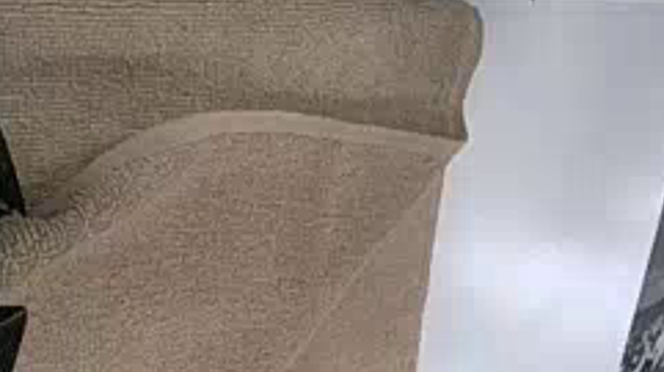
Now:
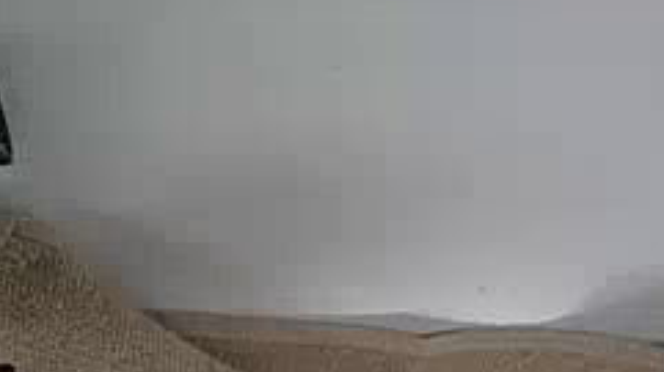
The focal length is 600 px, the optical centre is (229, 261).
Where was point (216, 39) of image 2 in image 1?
out of view
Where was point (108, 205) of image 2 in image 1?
out of view
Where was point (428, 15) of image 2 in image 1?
out of view
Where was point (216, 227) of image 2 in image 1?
out of view
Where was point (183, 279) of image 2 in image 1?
out of view
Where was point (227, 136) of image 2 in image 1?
out of view
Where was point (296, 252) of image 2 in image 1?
out of view
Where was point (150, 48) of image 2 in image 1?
out of view
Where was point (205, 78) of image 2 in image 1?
out of view
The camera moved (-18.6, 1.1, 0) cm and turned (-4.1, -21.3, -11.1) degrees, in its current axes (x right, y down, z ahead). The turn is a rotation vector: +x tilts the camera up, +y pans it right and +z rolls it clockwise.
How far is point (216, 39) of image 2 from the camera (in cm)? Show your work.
In image 1: out of view, so can't triangulate
Depth ≈ 19.5 cm
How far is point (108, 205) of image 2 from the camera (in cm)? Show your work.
In image 1: out of view, so can't triangulate
Depth ≈ 21.4 cm
